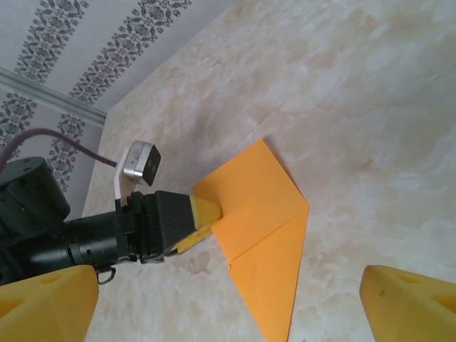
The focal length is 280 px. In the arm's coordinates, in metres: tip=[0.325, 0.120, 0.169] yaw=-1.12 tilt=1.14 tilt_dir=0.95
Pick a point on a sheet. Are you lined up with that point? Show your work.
Sheet: at (263, 206)
Spot straight below the gripper: (395, 297)
Error right in the picture ≈ -0.096 m
Error up in the picture ≈ 0.089 m
Picture right, in the arm's axes = (cos(yaw), sin(yaw)) = (cos(-1.12), sin(-1.12)) = (0.436, -0.900)
Picture up, in the arm's axes = (-sin(yaw), cos(yaw)) = (0.900, 0.436)
Move = error right × picture right + error up × picture up = -0.096 × (0.436, -0.900) + 0.089 × (0.900, 0.436) = (0.038, 0.125) m
Goal = tip + move = (0.325, 0.120) + (0.038, 0.125) = (0.363, 0.245) m
Distance to move = √(0.038² + 0.125²) = 0.131 m
Lined up (within 0.02 m)? 0.131 ≥ 0.02, so no
